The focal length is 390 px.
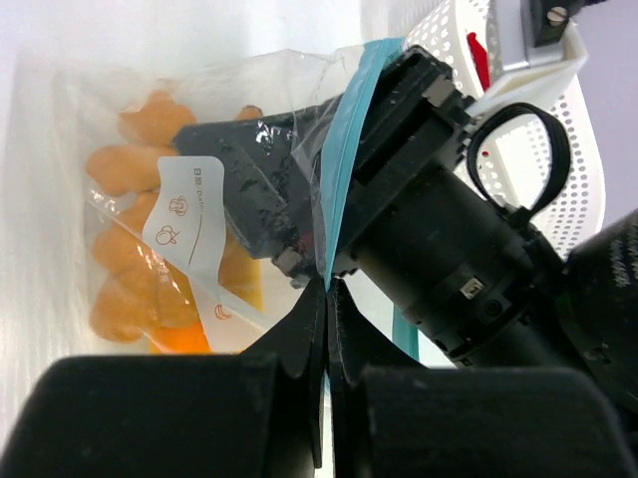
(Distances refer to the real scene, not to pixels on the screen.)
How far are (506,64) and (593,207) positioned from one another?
47.8cm

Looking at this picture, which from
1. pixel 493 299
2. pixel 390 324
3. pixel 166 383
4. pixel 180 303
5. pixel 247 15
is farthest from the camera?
pixel 390 324

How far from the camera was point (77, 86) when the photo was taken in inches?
8.66

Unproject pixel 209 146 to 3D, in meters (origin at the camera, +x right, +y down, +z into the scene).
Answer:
(-0.052, -0.042, 0.177)

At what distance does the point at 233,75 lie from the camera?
0.922 feet

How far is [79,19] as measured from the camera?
0.731 ft

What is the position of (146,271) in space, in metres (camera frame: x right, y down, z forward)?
(-0.098, 0.018, 0.214)

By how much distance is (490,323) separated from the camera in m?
0.14

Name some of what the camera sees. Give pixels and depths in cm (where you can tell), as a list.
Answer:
- bag (119,91): 23.3 cm
- yellow-orange wedge (179,339)

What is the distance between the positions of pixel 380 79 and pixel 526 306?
0.313ft

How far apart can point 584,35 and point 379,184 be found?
72.1 centimetres

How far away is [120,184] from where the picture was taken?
0.21 m

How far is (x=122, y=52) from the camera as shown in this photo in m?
0.24

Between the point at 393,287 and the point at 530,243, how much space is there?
5.3cm

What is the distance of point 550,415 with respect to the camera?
31mm

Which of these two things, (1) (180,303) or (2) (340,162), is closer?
(2) (340,162)

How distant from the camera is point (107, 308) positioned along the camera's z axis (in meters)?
0.21

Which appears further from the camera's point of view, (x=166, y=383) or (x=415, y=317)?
(x=415, y=317)
